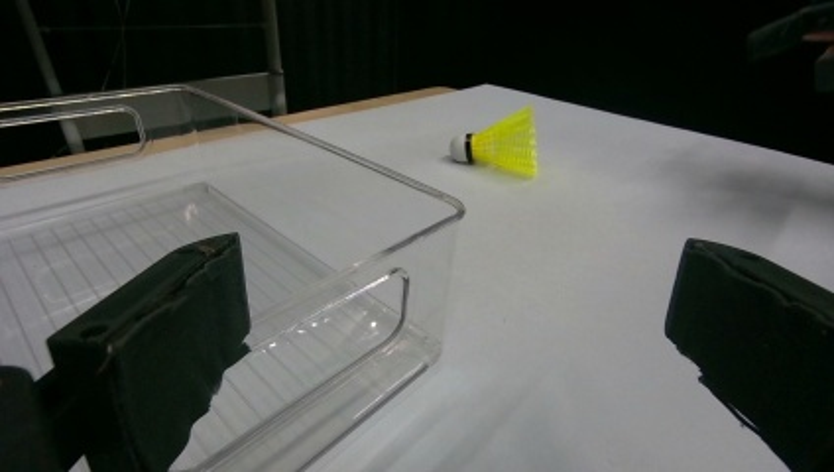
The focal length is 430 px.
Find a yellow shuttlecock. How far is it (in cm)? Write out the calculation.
Position in the image: (500, 144)
Opposite edges: (451, 142), (536, 142)
Size in pixels = 536 - 451 = 85 px
True size: about 7.8 cm
Distance = focal length * true size / size in pixels = 430 * 7.8 / 85 = 39.5 cm
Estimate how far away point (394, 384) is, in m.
0.189
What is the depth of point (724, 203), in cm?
37.9
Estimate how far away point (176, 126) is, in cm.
31.1
